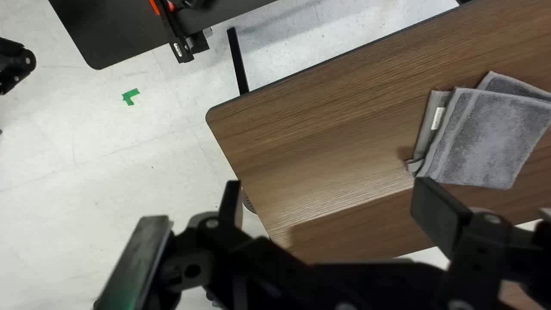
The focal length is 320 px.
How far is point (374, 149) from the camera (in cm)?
58.0
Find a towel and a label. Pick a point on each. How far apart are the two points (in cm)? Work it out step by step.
Towel: pixel (494, 125), depth: about 54.5 cm
Label: pixel (441, 110), depth: about 53.6 cm
Gap across the image: about 9.9 cm
Depth gap = 54.5 - 53.6 = 0.9 cm
Distance = sqrt(gap across the image^2 + depth gap^2) = sqrt(9.9^2 + 0.9^2) = 9.9 cm
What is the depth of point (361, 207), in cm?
64.4
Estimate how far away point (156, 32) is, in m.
0.49
